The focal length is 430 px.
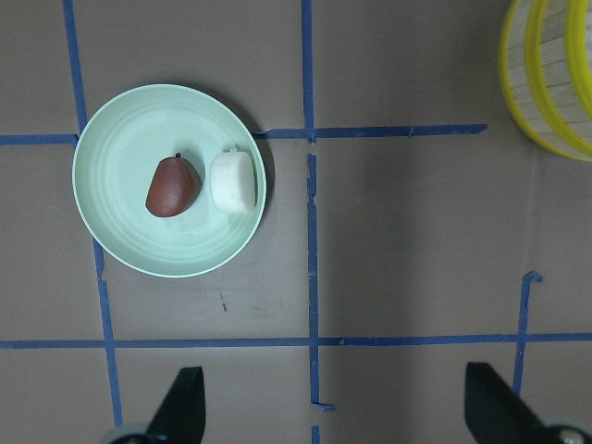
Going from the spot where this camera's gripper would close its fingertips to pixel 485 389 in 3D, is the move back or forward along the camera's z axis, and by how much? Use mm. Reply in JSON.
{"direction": "back", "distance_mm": 30}

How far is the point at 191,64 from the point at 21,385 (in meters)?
0.438

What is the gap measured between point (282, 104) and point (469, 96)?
0.193 m

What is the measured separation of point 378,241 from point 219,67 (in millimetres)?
252

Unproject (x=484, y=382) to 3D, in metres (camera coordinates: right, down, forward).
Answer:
(0.057, 0.049, 0.132)

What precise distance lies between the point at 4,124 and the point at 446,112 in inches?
18.52

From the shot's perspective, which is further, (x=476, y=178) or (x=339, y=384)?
(x=339, y=384)

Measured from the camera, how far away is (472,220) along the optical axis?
1.544 feet

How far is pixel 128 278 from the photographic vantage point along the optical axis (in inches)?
19.42

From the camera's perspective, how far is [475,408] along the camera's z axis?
138 mm

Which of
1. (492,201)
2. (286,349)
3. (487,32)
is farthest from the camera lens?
(286,349)

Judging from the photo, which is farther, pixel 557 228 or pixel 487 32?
pixel 557 228

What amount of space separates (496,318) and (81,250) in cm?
48.1

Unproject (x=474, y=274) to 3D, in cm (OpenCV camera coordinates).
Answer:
(19.8, 5.7, 48.4)

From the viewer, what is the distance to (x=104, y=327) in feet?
1.664

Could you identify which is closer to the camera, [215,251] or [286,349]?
[215,251]

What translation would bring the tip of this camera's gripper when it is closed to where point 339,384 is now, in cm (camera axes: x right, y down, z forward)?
(3.7, 13.6, 35.6)

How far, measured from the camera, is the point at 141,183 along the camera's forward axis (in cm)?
46.5

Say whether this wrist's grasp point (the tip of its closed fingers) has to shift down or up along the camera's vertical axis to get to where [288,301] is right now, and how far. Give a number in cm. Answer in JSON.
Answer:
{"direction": "down", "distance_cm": 3.2}

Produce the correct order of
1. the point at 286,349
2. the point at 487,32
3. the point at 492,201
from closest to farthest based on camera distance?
the point at 487,32 < the point at 492,201 < the point at 286,349

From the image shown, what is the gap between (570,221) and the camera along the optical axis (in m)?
0.468

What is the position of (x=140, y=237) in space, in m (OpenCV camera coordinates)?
(-0.175, 0.015, 0.475)

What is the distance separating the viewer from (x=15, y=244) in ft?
1.600

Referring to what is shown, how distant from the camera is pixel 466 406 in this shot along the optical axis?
0.479 ft

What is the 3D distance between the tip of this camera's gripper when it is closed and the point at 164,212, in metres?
0.317

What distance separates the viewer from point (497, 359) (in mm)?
505

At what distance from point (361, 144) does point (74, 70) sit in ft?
1.016
